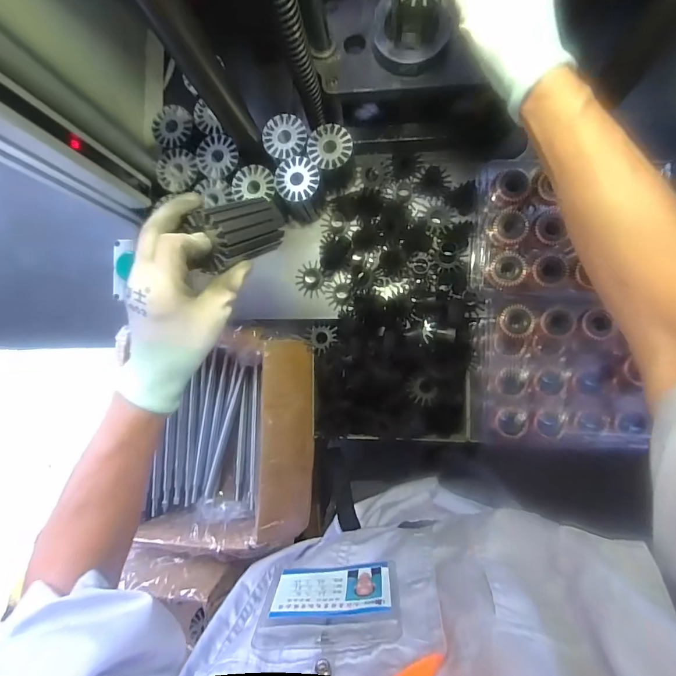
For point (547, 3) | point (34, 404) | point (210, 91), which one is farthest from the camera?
point (34, 404)

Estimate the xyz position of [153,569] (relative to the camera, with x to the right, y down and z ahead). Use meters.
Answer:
(-0.246, 0.308, 0.566)

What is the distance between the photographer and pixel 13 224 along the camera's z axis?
5.733ft

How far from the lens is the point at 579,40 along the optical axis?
50.0cm

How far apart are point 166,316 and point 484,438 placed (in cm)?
41.6

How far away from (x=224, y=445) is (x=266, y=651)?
0.412 meters

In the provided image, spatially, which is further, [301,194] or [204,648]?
[301,194]

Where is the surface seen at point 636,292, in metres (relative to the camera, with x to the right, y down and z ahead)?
(0.197, -0.030, 0.280)

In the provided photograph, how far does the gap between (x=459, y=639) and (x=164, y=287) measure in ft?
1.006

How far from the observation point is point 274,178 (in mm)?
505

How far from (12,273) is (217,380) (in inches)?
66.44

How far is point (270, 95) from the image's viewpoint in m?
0.607

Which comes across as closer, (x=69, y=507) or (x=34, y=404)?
(x=69, y=507)

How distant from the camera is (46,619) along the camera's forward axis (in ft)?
1.015

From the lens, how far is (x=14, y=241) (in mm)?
1767

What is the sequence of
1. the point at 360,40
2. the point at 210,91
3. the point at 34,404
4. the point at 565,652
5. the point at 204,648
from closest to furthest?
the point at 565,652, the point at 204,648, the point at 210,91, the point at 360,40, the point at 34,404

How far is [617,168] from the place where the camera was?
278mm

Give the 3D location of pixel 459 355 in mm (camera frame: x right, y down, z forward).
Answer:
(159, 23, 553)

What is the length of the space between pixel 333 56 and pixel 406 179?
166 mm

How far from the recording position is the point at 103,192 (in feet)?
1.516

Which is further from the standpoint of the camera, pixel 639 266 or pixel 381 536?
pixel 381 536

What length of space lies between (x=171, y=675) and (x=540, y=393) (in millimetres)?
450

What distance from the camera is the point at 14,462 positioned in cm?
83.6
